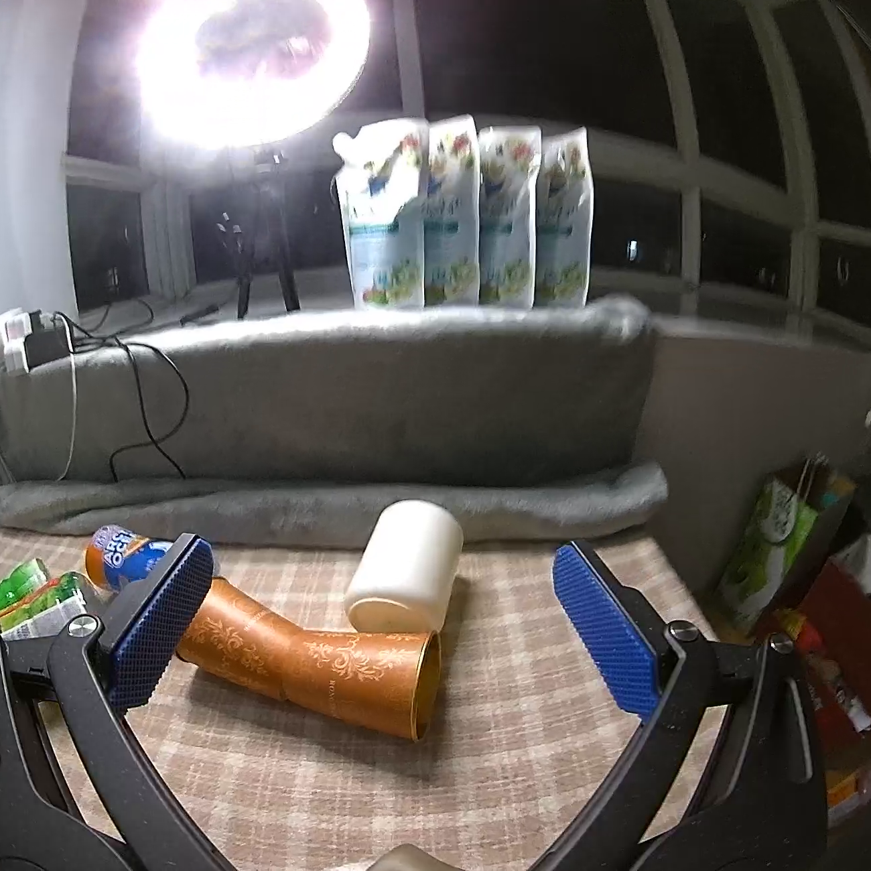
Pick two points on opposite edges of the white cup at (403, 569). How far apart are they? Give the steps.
Real size ≈ 6.4 cm
Edge pixels: (361, 559), (453, 581)
Apparent size = √((453 − 361)² + (581 − 559)²) = 95 px
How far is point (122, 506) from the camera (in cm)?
38.7
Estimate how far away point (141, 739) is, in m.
0.181
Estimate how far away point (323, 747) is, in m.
0.193
